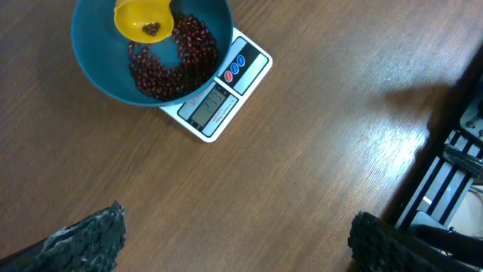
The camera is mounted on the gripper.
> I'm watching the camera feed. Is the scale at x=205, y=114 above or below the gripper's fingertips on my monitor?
Above.
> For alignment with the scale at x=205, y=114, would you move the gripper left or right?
Left.
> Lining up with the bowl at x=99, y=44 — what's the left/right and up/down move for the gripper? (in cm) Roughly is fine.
17 centimetres left, 4 centimetres up.
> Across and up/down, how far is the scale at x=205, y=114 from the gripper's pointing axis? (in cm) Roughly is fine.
5 centimetres left, 5 centimetres down.
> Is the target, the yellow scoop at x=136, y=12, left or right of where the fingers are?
Left.
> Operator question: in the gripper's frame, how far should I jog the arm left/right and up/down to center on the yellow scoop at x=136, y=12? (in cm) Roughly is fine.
12 centimetres left, 8 centimetres up.
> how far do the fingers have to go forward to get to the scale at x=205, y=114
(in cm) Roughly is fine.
About 24 centimetres.
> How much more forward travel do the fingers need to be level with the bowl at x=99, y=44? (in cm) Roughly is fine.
About 23 centimetres.
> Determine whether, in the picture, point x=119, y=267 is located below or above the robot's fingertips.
Below.
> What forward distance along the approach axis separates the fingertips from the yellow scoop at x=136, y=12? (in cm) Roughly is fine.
About 25 centimetres.
